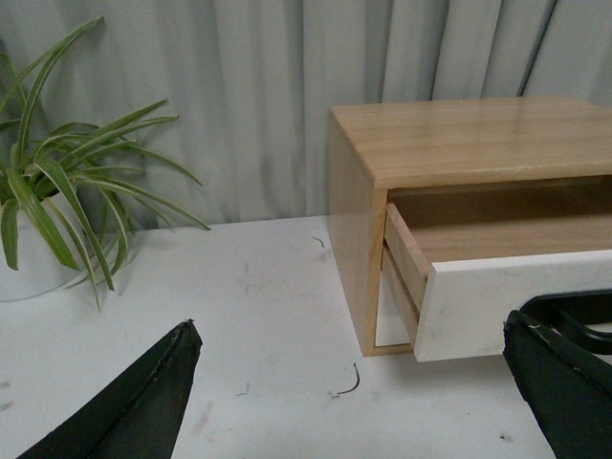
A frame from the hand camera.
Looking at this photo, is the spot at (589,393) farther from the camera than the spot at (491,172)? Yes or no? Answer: no
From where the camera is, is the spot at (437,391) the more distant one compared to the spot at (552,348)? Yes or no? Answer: yes
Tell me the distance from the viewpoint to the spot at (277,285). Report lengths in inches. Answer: 20.8
